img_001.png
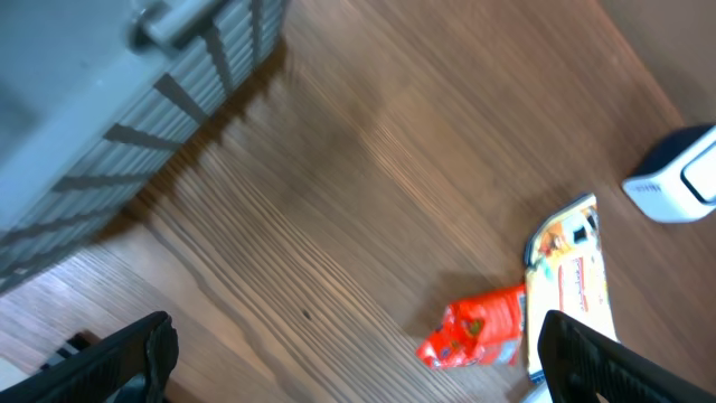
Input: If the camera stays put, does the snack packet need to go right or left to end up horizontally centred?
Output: Left
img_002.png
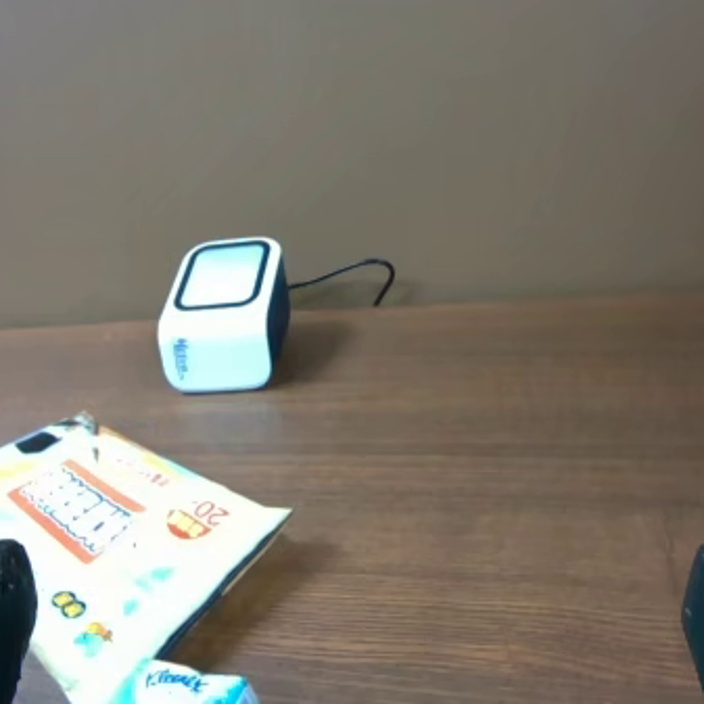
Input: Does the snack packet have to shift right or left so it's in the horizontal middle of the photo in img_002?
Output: Right
